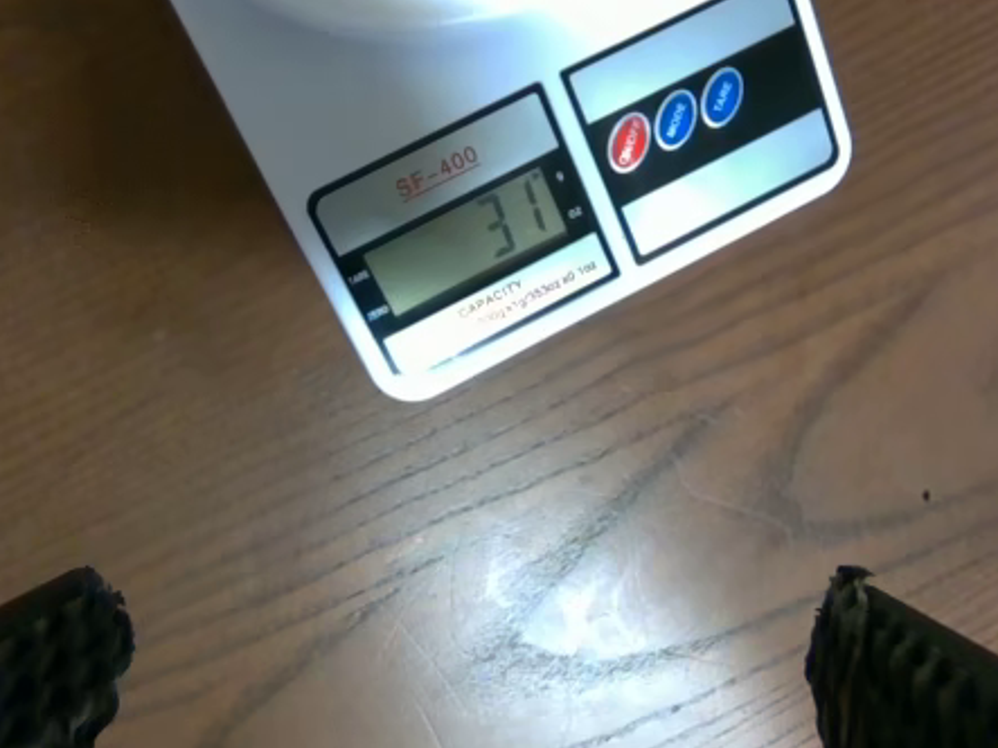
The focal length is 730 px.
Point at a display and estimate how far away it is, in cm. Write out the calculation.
Pixel: (505, 221)
Edges: (379, 284), (553, 200)
Span in pixels = √((553 - 379)² + (284 - 200)²) = 193 px
Actual span ≈ 5.1 cm
Distance = focal length × actual span / span in pixels = 730 × 5.1 / 193 = 19.3 cm
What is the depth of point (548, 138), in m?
0.19
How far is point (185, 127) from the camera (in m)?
0.20
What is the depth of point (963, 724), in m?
0.07
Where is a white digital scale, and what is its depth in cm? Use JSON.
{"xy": [521, 154], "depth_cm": 18.9}
